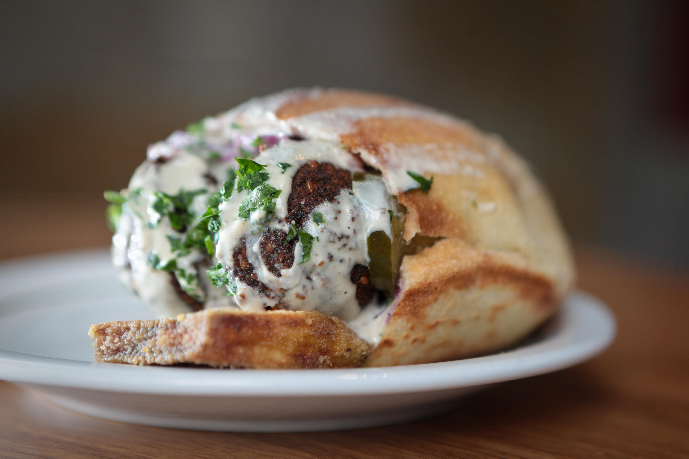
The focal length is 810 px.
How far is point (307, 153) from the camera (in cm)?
23.2
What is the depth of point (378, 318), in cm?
23.3
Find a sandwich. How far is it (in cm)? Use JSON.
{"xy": [333, 239], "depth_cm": 22.0}
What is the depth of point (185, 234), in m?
0.245
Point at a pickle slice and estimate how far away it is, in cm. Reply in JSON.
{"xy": [386, 256], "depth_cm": 22.6}
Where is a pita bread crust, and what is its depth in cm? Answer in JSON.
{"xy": [459, 210], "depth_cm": 24.6}
